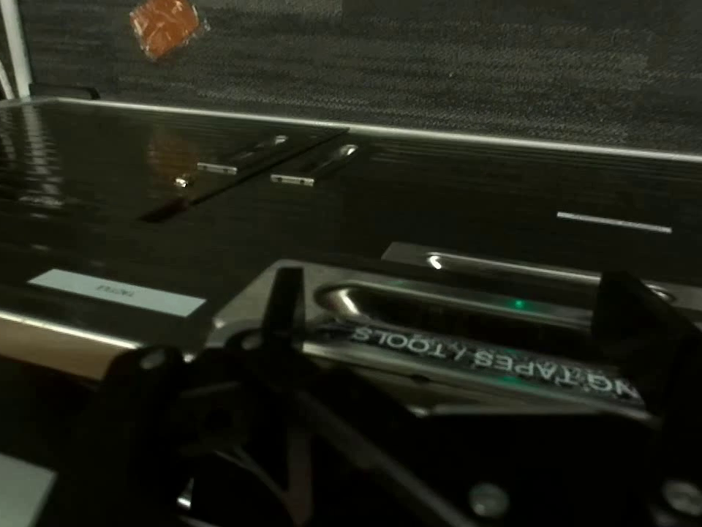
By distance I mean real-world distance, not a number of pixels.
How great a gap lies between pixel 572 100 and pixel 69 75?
1.00 m

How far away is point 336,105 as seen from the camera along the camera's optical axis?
3.212 ft

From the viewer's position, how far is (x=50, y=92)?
1.18 metres

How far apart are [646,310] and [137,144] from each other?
0.67m

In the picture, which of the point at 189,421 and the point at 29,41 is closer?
the point at 189,421

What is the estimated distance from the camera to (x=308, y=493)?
0.332 feet

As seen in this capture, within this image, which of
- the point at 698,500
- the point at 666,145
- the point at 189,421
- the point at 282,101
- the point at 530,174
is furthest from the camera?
the point at 282,101

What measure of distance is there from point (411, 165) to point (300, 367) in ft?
1.78

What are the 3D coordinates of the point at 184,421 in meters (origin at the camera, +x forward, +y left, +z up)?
(0.110, 0.034, -0.032)

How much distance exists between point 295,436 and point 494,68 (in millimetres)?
890

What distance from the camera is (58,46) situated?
1131mm

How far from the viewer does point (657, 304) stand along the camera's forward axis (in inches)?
5.24

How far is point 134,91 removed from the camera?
1104 millimetres

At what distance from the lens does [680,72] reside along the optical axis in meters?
0.79

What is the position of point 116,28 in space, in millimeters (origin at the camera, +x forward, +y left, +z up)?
(1066, 463, 465)

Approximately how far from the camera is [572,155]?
27.27 inches

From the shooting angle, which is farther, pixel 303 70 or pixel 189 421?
pixel 303 70
